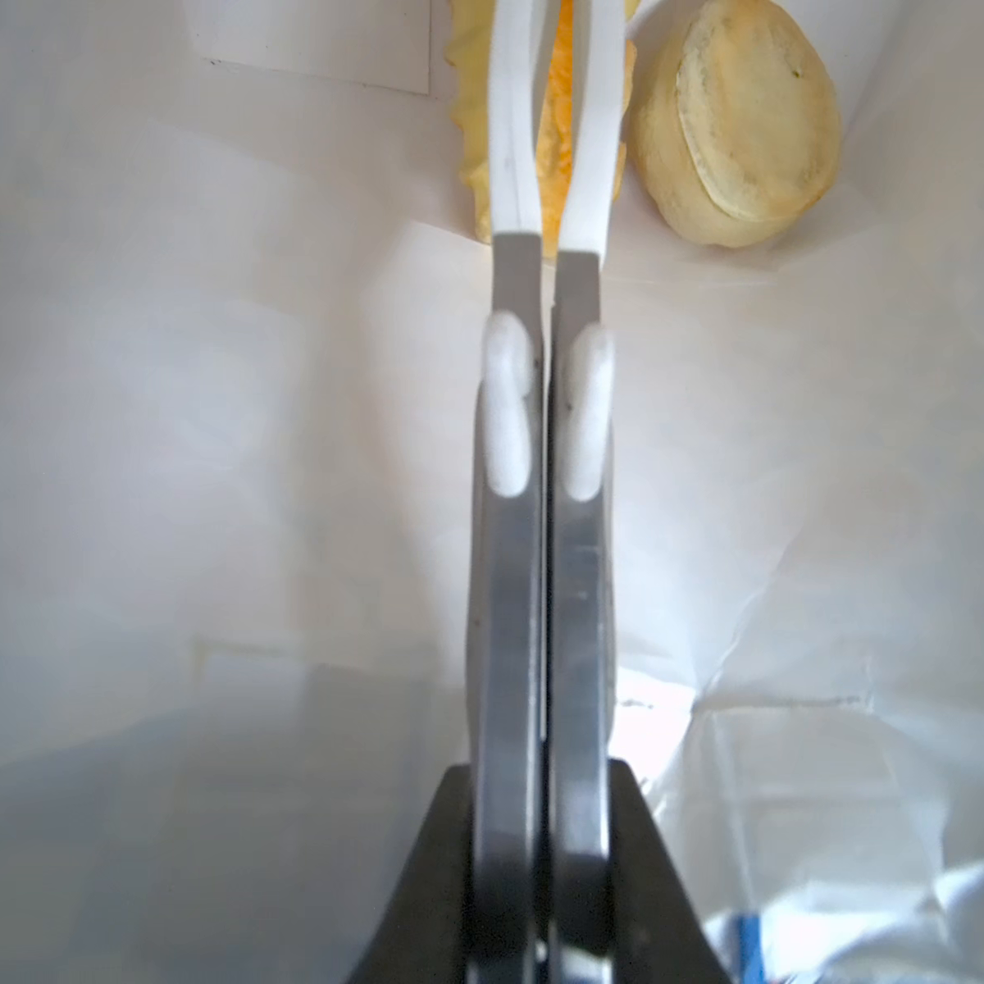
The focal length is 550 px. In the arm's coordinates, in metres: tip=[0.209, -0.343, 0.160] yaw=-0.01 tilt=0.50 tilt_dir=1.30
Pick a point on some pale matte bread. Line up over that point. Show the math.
Pale matte bread: at (736, 125)
Going straight down, the gripper lands at: (520, 805)
Offset right in the picture: about 0.100 m
Offset up in the picture: about 0.182 m
Picture right, in the arm's axes = (cos(yaw), sin(yaw)) = (cos(-0.01), sin(-0.01)) = (1.000, -0.010)
Picture up, in the arm's axes = (-sin(yaw), cos(yaw)) = (0.010, 1.000)
Move = offset right * picture right + offset up * picture up = 0.100 * (1.000, -0.010) + 0.182 * (0.010, 1.000) = (0.102, 0.181) m
Goal = tip + move = (0.209, -0.343) + (0.102, 0.181) = (0.311, -0.162) m
Distance to move = sqrt(0.102^2 + 0.181^2) = 0.208 m
Lined up before the move (within 0.02 m)? 0.208 >= 0.02, so no
